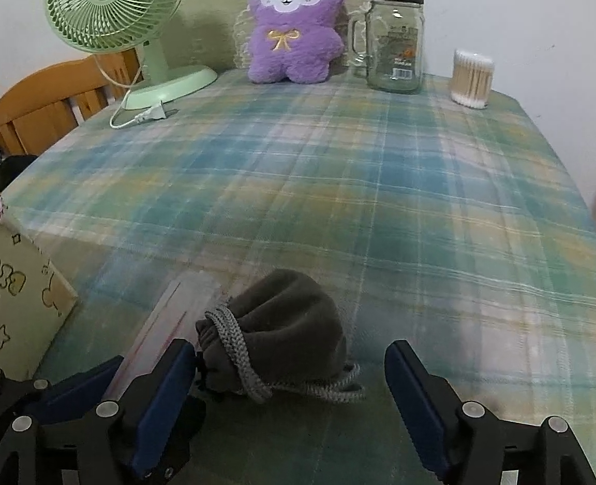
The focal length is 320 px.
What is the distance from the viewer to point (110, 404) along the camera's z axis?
0.066 m

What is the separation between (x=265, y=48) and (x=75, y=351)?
1.396ft

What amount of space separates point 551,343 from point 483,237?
82 mm

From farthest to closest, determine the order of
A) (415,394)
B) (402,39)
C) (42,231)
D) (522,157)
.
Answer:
(402,39) > (522,157) > (42,231) > (415,394)

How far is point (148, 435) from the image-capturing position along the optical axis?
6.3 cm

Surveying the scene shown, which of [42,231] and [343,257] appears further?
[42,231]

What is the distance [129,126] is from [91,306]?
0.309 metres

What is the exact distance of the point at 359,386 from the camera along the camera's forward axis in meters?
0.123

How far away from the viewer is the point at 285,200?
218 millimetres

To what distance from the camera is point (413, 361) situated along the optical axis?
3.72 inches

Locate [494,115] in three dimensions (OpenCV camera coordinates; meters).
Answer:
(0.254, -0.167, 0.332)

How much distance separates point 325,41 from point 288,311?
40.7cm

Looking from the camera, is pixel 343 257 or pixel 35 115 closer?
pixel 343 257

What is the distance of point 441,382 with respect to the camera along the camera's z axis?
0.084m

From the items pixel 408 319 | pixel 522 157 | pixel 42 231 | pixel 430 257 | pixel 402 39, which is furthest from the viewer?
pixel 402 39

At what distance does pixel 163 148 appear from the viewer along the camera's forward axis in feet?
0.993

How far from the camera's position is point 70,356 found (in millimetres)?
139

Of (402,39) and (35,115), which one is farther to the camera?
(35,115)

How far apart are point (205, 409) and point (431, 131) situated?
304 mm

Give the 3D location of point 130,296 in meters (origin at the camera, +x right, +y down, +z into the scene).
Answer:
(-0.099, 0.031, 0.168)

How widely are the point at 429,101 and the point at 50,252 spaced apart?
1.449ft

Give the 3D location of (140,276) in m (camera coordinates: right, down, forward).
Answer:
(-0.097, 0.020, 0.178)

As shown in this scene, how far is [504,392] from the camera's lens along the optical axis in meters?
0.112
